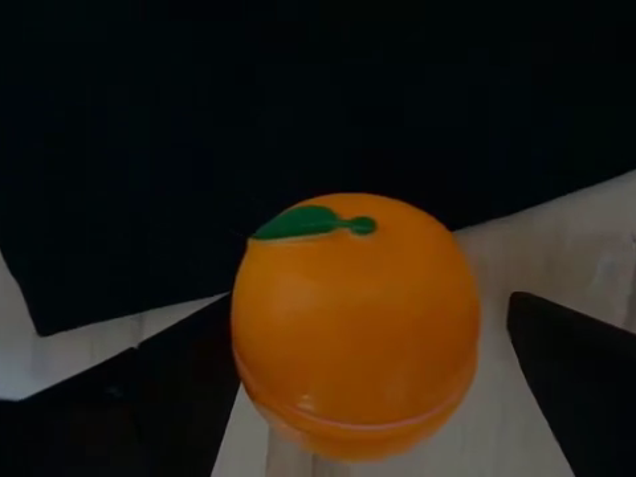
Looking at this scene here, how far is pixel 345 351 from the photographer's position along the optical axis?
0.08 metres

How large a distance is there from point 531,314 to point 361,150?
0.06 metres

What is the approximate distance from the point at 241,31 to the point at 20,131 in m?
0.07

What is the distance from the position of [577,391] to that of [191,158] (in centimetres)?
10.5

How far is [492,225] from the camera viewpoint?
0.11 m

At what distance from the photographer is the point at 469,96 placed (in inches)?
4.09

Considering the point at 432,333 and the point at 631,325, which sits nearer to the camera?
the point at 432,333

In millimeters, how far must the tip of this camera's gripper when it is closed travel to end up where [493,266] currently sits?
33

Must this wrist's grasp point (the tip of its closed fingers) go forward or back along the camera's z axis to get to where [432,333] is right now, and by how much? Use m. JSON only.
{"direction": "back", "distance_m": 0.029}

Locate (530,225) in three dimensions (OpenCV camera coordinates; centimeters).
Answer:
(5.6, -0.3, 10.9)

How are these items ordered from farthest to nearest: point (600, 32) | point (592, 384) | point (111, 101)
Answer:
point (111, 101)
point (600, 32)
point (592, 384)

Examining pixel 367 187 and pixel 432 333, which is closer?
pixel 432 333

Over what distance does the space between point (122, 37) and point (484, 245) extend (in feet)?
0.36

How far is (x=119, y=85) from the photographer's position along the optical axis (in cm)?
11.8

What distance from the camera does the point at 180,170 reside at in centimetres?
11.8

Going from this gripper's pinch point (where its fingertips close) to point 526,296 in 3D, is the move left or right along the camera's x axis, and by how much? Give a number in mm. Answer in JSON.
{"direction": "right", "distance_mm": 33}

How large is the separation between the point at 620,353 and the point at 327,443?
5.4cm

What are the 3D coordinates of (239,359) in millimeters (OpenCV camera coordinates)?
(-16, 24, 86)

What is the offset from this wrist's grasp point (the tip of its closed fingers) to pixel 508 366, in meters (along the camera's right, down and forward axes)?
(0.035, 0.015, 0.005)

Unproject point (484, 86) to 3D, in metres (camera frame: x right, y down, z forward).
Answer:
(0.041, -0.037, 0.103)

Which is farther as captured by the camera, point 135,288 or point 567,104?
point 135,288

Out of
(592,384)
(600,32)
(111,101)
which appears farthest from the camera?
(111,101)

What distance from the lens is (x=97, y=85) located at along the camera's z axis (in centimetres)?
11.9

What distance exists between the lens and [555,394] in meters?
0.08

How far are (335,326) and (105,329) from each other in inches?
3.45

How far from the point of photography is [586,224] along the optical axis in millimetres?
106

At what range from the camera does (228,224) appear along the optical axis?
0.392ft
